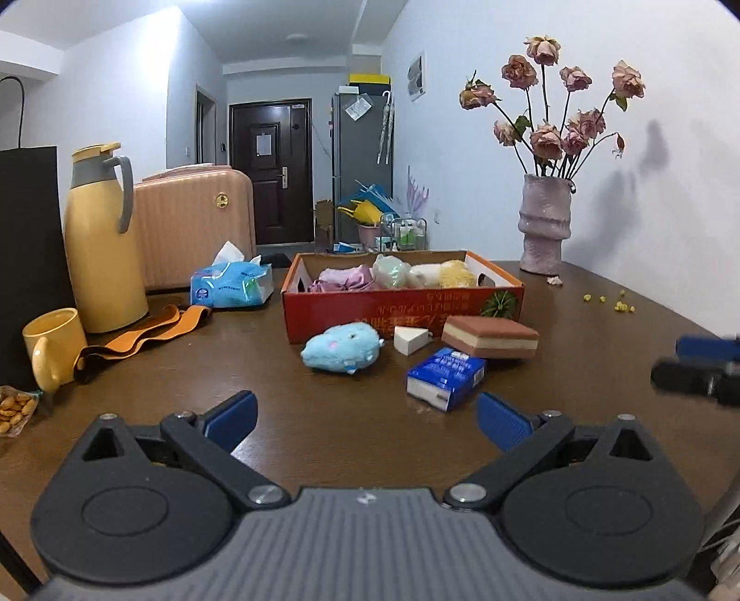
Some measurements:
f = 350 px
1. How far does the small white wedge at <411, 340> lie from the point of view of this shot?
41.5 centimeters
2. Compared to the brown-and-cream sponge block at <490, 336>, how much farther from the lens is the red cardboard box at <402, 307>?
8.4 centimeters
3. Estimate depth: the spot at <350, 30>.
291.6 centimeters
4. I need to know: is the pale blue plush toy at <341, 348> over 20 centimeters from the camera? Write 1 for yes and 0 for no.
1
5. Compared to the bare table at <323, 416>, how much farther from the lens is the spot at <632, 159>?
29.9 centimeters
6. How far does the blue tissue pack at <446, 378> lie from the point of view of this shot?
32.3 centimeters
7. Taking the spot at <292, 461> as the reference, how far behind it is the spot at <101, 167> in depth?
14.2 centimeters
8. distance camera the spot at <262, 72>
388.1 centimeters
